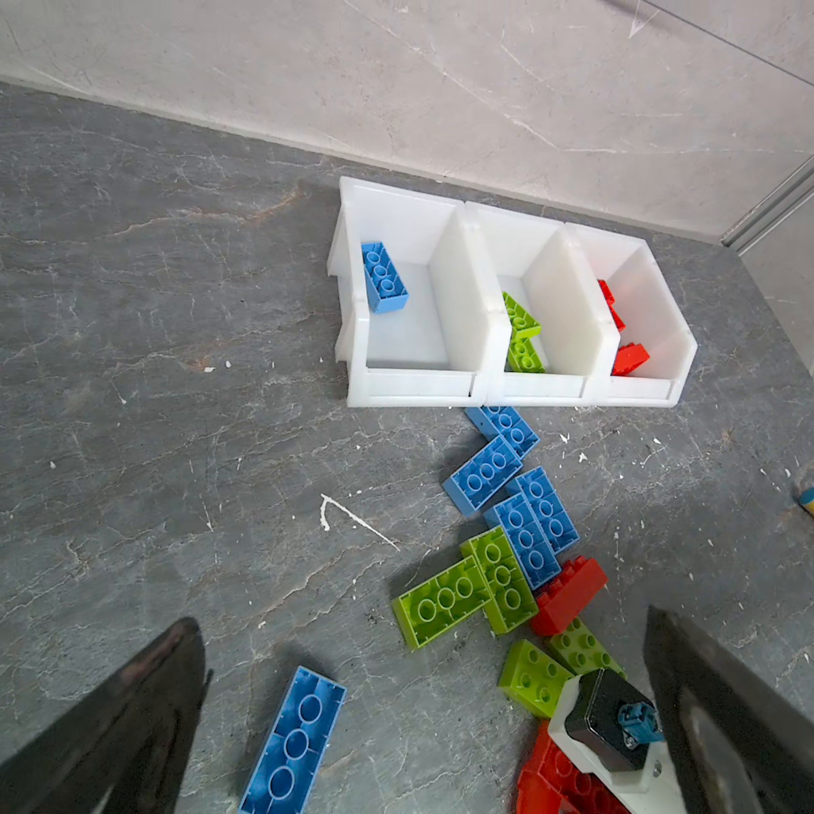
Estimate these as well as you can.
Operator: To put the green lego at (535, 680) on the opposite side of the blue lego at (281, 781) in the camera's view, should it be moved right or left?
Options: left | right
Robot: left
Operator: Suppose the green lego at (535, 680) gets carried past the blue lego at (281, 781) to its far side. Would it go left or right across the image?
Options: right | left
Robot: left
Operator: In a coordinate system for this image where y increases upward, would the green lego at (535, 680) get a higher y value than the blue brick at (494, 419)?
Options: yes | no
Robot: no
